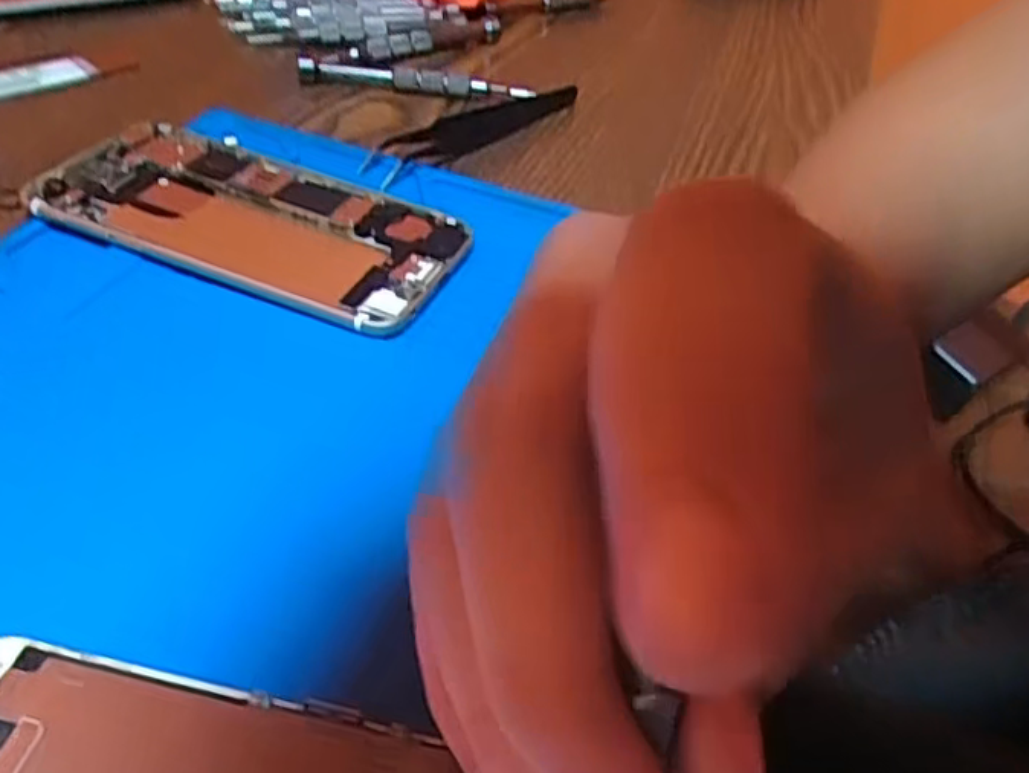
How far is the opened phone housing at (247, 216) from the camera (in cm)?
29.3
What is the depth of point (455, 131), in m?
0.354
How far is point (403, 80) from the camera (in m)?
0.380
